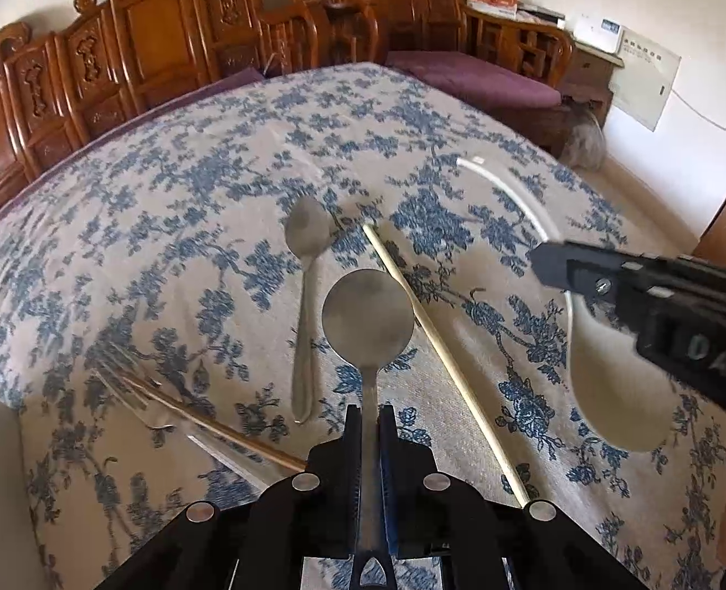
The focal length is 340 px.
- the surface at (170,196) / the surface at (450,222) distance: 0.243 metres
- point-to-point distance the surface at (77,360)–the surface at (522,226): 0.328 metres
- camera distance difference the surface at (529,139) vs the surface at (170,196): 0.606 metres
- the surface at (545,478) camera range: 0.124 metres
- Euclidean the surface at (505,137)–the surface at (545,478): 0.341 metres
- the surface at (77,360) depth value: 0.166 metres
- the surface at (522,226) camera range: 0.230 metres
